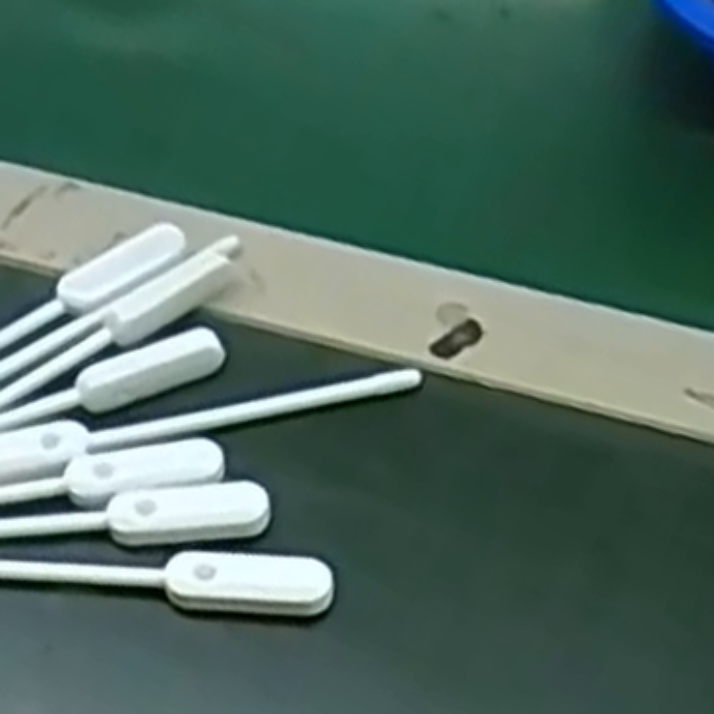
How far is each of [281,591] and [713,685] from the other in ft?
0.375

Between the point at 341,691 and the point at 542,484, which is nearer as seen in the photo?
the point at 341,691

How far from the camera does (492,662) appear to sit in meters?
0.390

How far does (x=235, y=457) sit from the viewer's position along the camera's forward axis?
1.385ft

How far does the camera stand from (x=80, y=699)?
0.376 metres

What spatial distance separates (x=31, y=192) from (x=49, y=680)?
0.177 m

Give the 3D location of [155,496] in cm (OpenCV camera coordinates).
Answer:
(-5.6, 3.9, 40.6)

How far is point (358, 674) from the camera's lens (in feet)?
1.267

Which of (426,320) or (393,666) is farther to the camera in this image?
(426,320)

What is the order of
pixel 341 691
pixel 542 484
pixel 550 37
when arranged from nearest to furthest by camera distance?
pixel 341 691
pixel 542 484
pixel 550 37

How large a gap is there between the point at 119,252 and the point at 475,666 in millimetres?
170

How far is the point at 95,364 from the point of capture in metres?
0.431

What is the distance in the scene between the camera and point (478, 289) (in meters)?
0.467

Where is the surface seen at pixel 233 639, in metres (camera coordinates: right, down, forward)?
(-0.033, 0.076, 0.392)

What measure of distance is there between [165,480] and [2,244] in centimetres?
11.2

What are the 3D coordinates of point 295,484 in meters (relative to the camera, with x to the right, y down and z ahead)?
(-0.018, 0.036, 0.420)

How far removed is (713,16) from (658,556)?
19.3 cm

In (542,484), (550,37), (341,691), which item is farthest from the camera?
(550,37)

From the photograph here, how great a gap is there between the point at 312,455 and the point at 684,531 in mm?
106

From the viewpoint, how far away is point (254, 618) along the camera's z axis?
1.284 feet

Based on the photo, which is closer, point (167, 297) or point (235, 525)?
point (235, 525)

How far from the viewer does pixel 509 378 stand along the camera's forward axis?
449 mm

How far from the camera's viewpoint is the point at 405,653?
0.391m
